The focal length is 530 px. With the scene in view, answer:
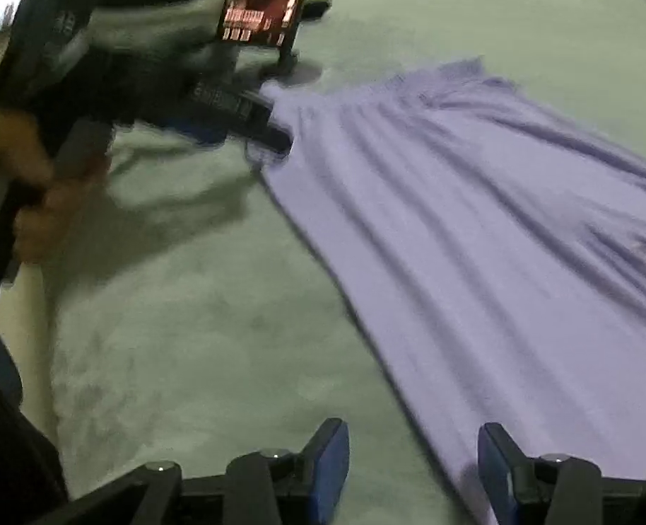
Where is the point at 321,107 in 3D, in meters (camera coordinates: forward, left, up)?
(0.357, 0.003, 0.108)

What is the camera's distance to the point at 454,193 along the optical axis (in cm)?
27.7

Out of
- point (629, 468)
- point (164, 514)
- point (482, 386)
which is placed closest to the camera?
point (164, 514)

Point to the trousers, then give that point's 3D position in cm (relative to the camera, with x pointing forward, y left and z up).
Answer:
[512, 232], at (25.2, -9.5, 1.6)

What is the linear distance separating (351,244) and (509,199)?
0.302ft

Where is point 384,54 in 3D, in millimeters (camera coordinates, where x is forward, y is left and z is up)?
(498, -56, 210)

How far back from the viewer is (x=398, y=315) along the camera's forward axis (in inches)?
8.37

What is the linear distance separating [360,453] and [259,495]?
0.091 metres

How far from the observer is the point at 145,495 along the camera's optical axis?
79mm

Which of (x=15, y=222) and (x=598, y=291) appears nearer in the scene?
(x=15, y=222)

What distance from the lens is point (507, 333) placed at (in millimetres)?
203

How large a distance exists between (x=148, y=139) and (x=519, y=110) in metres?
0.270

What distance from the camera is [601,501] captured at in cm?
7.0

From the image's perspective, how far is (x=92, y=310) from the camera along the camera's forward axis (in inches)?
8.65

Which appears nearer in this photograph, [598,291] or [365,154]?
[598,291]

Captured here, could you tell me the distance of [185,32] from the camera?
0.421 m

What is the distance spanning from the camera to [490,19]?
2.174ft

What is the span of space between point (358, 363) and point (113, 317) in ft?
0.356
